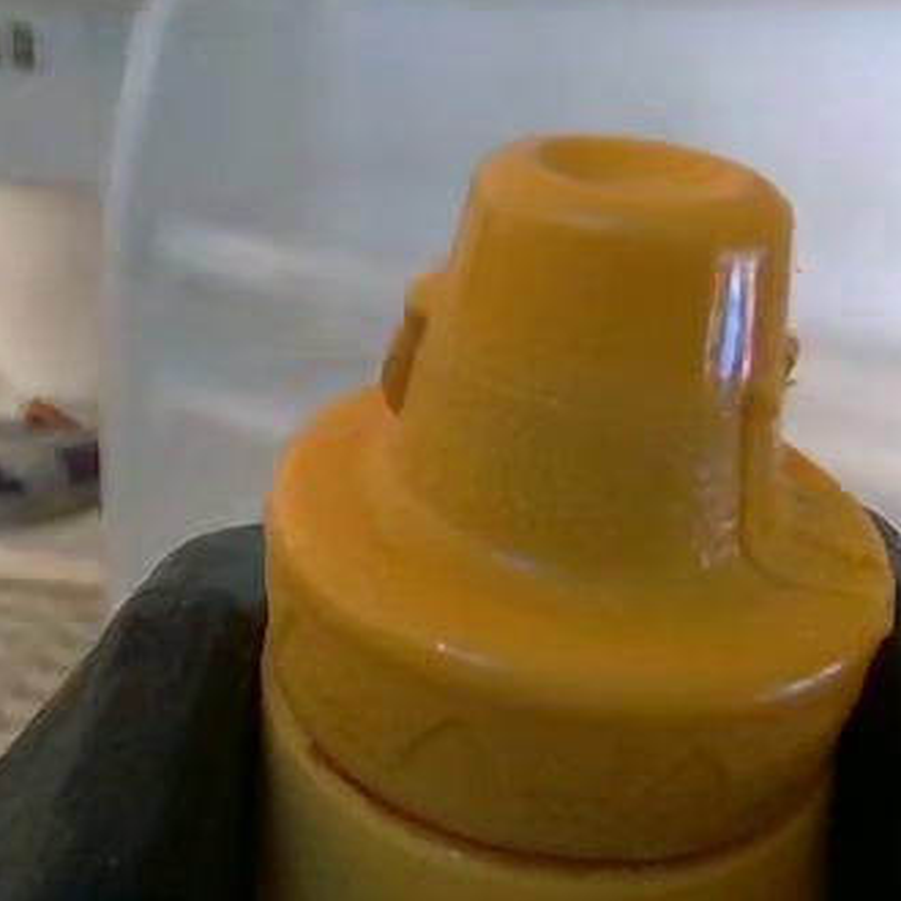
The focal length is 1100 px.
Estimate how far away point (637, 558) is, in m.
0.060
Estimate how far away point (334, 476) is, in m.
0.068
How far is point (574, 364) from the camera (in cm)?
5.8
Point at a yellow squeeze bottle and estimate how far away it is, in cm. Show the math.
Location: (585, 612)
Opposite edges: (269, 638), (875, 648)
Span in pixels = sqrt((875 - 269)^2 + (648 - 638)^2) = 606 px
Actual span: about 3.5 cm
Depth = focal length * actual span / span in pixels = 1100 * 3.5 / 606 = 6.4 cm
